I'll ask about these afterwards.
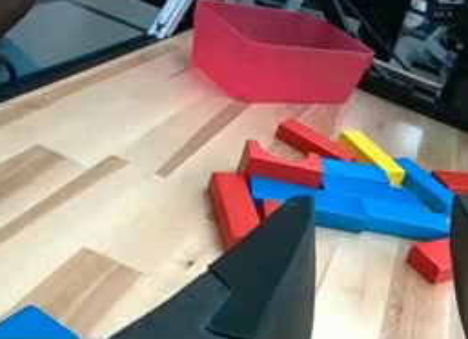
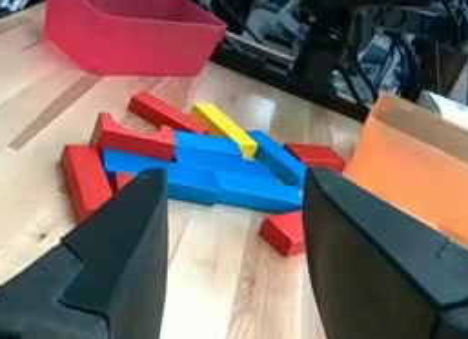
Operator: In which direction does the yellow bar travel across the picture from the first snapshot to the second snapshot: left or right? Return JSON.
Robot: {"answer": "left"}
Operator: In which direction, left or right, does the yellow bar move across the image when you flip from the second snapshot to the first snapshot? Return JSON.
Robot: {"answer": "right"}
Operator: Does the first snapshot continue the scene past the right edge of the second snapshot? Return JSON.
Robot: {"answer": "no"}
